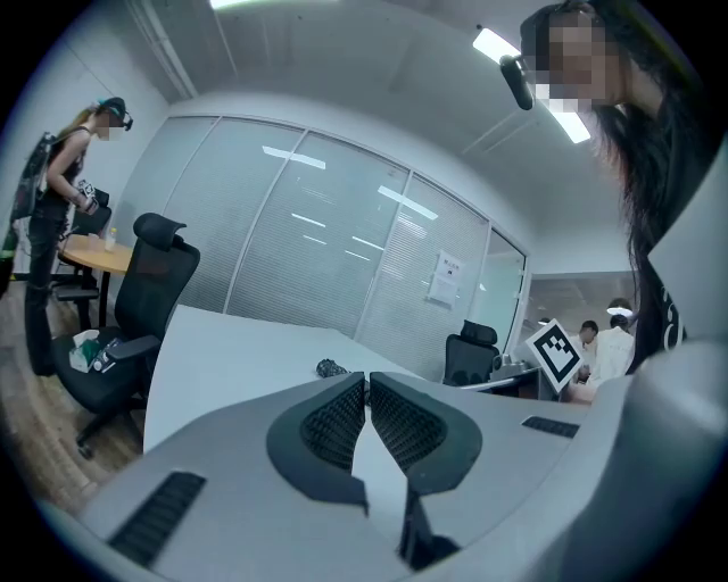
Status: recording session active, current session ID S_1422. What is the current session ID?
The current session ID is S_1422.
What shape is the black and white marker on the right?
Square, tilted like a diamond
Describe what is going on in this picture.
A gripper is held over a white table in an office with glass partition walls. A person with long dark hair leans in close on the right, while another person wearing headgear stands by a wooden table on the left. There are black office chairs around, and more people can be seen in the background on the right.
How far from the camera would you say pixel (512, 284) is? Use metres. Tell me briefly.
The camera's distance to pixel (512, 284) comes out to 1.90 m.
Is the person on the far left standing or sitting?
The person on the far left is standing.
